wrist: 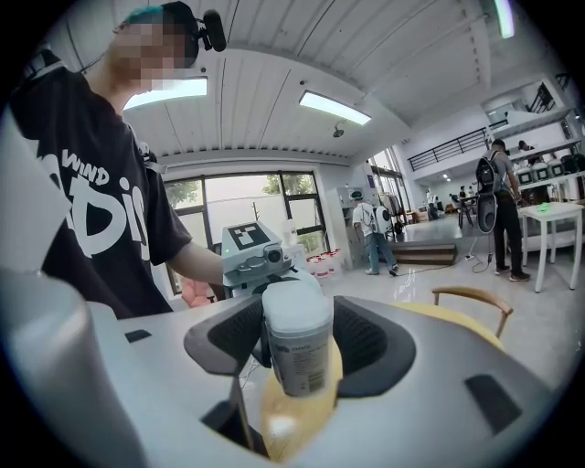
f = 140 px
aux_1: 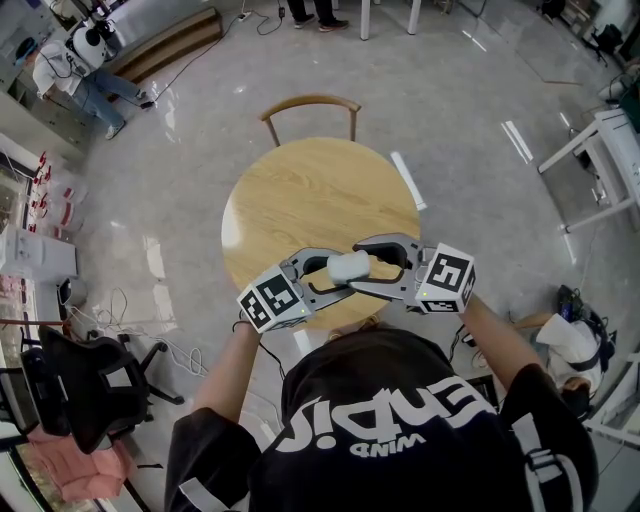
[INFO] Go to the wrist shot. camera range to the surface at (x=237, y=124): 5.8 ft
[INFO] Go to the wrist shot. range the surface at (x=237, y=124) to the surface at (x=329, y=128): 5.6 ft
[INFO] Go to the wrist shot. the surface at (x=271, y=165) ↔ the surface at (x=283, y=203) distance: 2.9 ft
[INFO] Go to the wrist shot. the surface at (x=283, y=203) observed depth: 10.5 ft
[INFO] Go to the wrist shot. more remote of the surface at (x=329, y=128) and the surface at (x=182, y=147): the surface at (x=329, y=128)
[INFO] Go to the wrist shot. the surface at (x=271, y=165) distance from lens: 9.5 ft
